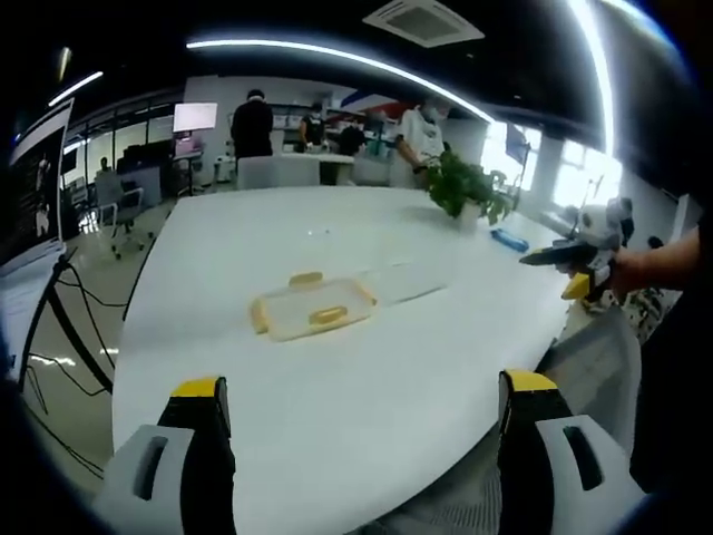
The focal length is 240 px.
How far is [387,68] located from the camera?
3.17 meters

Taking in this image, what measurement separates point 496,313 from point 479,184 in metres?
0.57

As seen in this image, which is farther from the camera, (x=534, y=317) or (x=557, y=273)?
(x=557, y=273)

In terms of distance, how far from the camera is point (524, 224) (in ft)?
4.38

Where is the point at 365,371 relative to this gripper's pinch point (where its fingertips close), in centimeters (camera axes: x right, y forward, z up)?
(0.6, 15.9, -8.5)

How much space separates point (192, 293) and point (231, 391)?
22.0 centimetres

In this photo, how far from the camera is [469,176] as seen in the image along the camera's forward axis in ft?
2.58

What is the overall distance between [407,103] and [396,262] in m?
6.35

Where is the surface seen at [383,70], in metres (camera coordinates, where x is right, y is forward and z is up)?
(0.439, 3.719, 4.175)

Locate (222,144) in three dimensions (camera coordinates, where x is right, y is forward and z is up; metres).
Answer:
(-2.801, 3.605, 2.434)

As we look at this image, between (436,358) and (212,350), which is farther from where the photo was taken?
(436,358)

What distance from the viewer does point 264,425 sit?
19.4 centimetres

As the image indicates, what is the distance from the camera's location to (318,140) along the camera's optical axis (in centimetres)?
394.5

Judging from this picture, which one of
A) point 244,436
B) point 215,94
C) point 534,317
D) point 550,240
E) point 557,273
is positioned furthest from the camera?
point 215,94

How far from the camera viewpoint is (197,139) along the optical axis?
6.742ft

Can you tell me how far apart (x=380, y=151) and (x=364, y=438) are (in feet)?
15.45

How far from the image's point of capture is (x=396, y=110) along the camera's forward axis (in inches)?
202.44

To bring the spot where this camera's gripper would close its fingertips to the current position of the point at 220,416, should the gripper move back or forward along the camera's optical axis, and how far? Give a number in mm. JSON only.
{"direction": "back", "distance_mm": 57}

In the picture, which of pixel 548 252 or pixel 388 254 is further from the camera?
pixel 388 254

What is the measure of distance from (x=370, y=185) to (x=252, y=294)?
102.80 inches

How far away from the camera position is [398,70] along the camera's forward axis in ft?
10.62

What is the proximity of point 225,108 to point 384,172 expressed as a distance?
12.133 feet

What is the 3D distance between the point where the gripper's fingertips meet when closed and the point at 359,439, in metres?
0.15

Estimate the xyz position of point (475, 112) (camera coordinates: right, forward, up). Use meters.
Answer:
(2.670, 4.260, 3.692)

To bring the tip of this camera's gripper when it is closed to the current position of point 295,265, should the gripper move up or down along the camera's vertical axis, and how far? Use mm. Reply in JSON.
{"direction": "up", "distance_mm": 53}

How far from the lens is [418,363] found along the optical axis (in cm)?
30.3

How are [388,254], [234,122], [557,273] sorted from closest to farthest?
[388,254] → [557,273] → [234,122]
